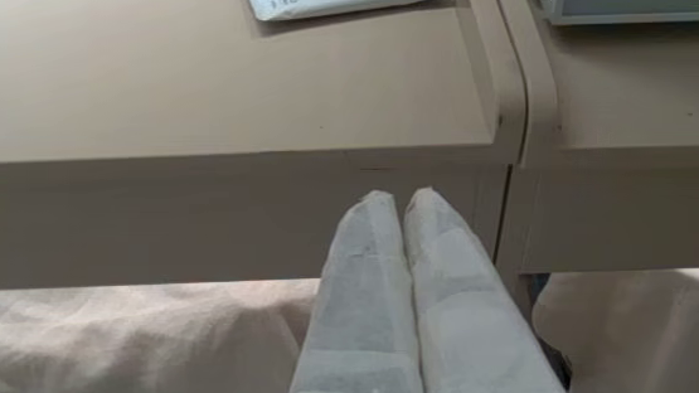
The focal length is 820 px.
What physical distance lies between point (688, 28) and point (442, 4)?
0.469 feet

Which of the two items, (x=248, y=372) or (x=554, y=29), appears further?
(x=248, y=372)

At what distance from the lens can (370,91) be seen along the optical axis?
0.440m

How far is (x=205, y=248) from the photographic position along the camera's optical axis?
1.463 feet

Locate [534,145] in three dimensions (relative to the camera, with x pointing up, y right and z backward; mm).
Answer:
(24, 90, -406)

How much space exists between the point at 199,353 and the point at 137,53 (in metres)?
0.306

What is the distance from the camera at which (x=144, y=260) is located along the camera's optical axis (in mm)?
451

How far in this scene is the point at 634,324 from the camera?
2.406 ft

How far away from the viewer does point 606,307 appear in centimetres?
75.1

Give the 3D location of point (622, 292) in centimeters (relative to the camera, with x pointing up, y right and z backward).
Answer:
(-8.7, 24.3, -73.0)

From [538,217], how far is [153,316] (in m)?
0.385

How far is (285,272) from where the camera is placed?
46.5 cm

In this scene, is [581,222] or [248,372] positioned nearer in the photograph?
[581,222]

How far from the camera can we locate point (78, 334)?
0.705 metres

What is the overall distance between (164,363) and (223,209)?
0.313 m

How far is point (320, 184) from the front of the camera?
417mm

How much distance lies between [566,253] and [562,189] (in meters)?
0.055

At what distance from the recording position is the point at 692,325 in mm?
689

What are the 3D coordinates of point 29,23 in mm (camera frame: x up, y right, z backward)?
(104, -193, -497)

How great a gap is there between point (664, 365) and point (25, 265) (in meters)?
0.537
